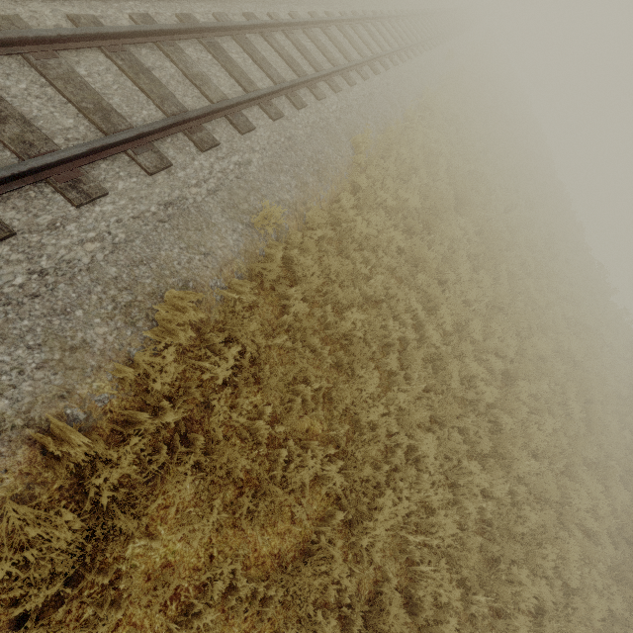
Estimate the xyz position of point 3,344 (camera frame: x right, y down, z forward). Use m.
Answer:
(-2.90, 0.26, 2.93)

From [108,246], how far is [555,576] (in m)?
10.4

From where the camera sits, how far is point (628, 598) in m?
7.40

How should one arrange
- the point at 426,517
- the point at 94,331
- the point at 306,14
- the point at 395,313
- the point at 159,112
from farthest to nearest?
the point at 306,14 > the point at 395,313 > the point at 426,517 > the point at 159,112 > the point at 94,331

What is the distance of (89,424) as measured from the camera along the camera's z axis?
329 centimetres

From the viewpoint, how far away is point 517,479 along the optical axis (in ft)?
24.5

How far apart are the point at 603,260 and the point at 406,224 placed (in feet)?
104

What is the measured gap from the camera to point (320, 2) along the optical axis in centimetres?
1097

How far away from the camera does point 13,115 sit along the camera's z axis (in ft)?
11.7

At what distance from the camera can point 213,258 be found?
4.59 meters

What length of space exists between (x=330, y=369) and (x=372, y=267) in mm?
3021

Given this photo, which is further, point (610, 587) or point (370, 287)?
point (610, 587)

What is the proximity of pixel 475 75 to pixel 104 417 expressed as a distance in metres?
31.3

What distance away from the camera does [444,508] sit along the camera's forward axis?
558 cm

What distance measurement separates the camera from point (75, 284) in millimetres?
3449

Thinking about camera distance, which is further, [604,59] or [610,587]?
[604,59]

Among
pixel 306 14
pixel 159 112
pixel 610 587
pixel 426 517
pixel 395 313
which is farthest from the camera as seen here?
pixel 306 14

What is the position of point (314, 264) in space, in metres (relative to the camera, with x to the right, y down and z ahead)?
(-0.05, -1.02, 6.24)

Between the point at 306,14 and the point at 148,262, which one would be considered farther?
the point at 306,14

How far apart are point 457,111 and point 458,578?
18763mm

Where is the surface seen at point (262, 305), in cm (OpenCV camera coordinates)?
(-90, -19, 526)

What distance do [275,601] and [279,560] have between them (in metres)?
0.40
